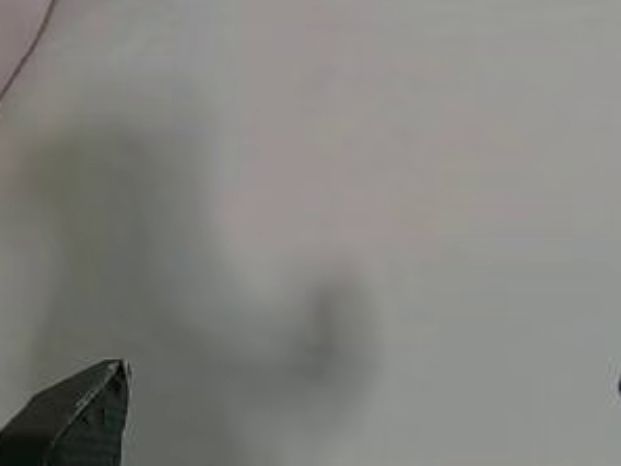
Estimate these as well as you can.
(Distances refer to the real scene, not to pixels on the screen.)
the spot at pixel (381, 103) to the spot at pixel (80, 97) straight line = 10.4 cm.
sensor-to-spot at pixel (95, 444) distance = 9.6 cm.
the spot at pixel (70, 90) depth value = 29.6 cm.
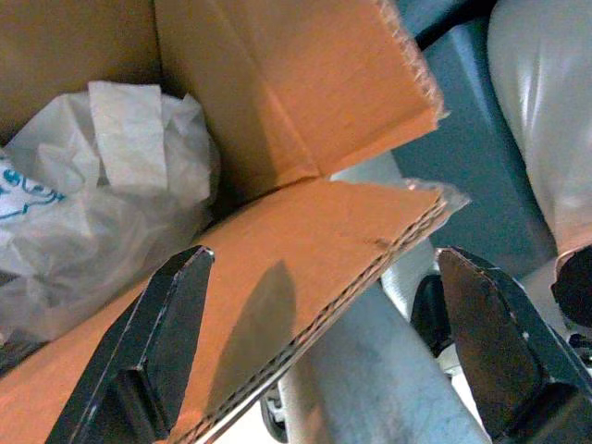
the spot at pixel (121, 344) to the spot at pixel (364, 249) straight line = 7.0 cm.
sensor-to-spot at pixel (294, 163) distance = 24.0 cm.
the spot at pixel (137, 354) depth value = 6.8 cm.
